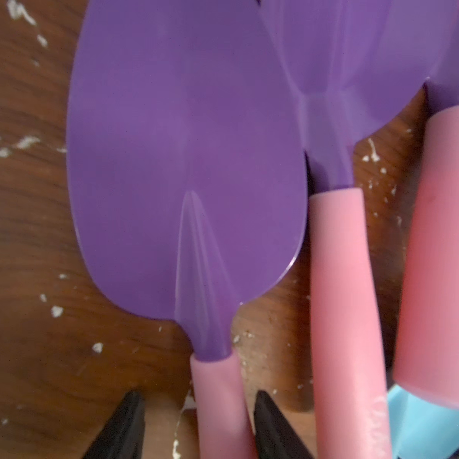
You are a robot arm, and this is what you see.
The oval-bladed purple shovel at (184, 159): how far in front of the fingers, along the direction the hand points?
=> 25 mm.
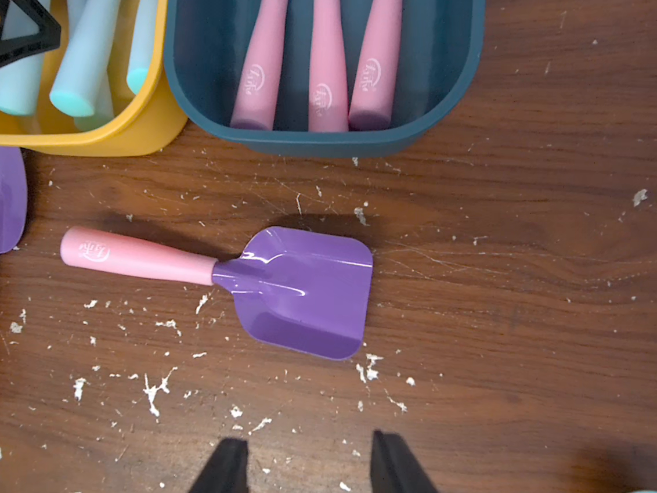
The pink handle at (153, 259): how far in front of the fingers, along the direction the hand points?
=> 165 mm.
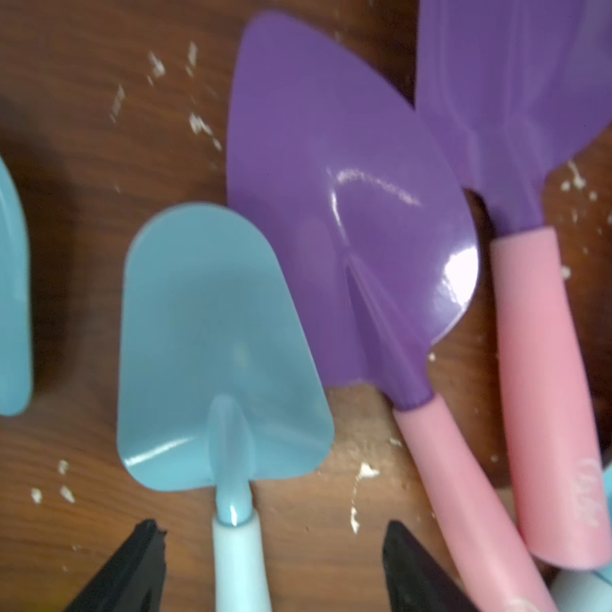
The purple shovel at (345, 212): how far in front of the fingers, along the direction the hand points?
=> 47 mm.
